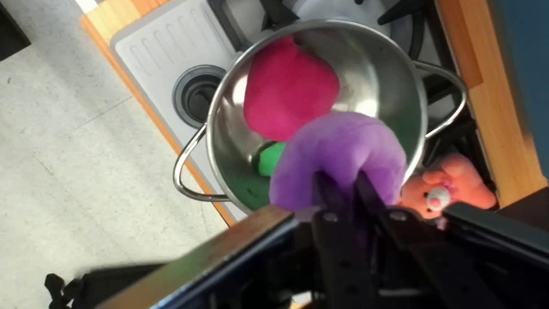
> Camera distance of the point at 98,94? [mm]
It's roughly 839 millimetres from the lens.
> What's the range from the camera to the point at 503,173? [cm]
I'd estimate 41 centimetres.
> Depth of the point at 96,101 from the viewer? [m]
Its depth is about 0.84 metres.
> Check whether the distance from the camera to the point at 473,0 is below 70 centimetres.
yes
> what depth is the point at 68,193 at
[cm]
It's roughly 92 centimetres from the lens.
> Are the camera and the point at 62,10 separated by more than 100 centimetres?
no
